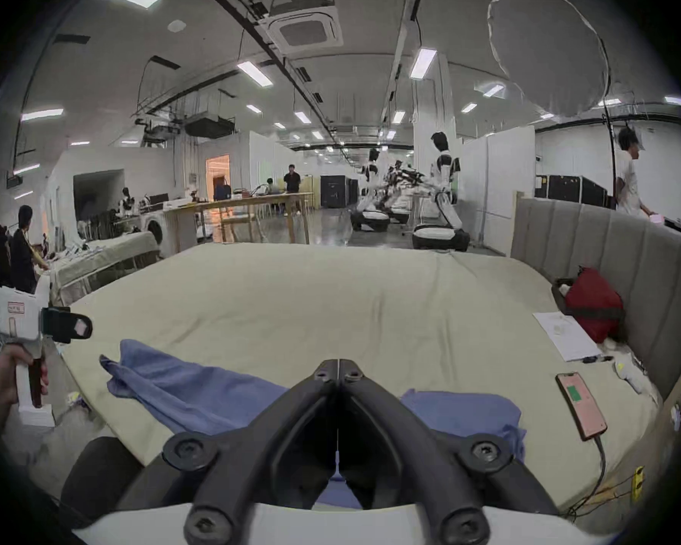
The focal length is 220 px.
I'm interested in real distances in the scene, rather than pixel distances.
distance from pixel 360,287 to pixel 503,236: 278.3 cm.
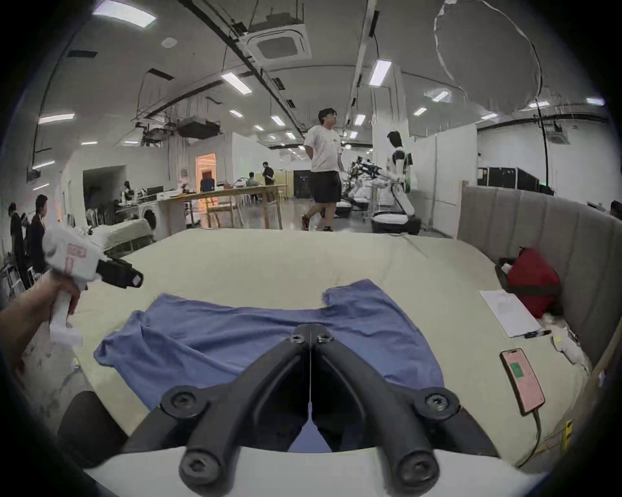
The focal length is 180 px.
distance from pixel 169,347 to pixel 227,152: 759.3 cm.
